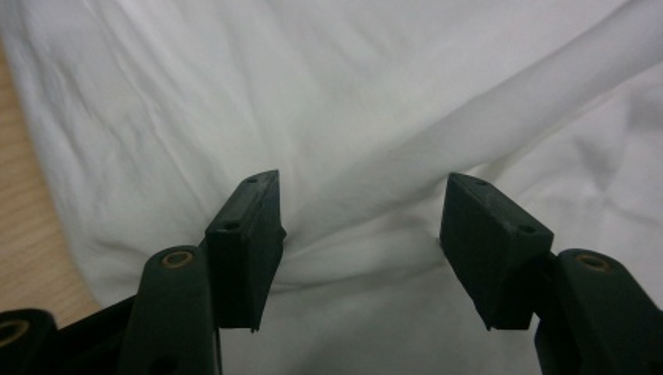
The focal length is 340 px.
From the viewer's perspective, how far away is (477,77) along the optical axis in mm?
160

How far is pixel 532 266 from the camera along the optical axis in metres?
0.074
